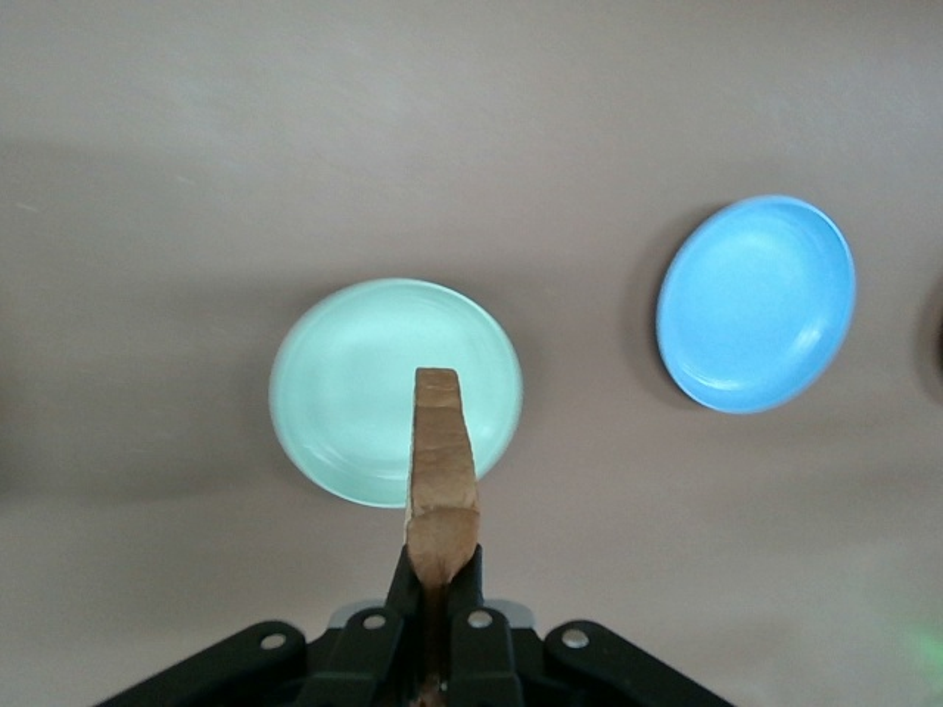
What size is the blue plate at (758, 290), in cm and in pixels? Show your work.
Physical size: about 19.9 cm
Opposite edges: (705, 405), (806, 203)
Apparent size = sqrt((806 - 705)^2 + (405 - 203)^2) = 226 px
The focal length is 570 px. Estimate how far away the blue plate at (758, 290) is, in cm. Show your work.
Depth = focal length * physical size / apparent size = 570 * 19.9 / 226 = 50.2 cm
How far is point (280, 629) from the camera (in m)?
0.11
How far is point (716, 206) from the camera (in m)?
0.51
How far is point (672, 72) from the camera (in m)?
0.47
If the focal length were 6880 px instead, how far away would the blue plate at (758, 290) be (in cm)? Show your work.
Depth = focal length * physical size / apparent size = 6880 * 19.9 / 226 = 605.8 cm
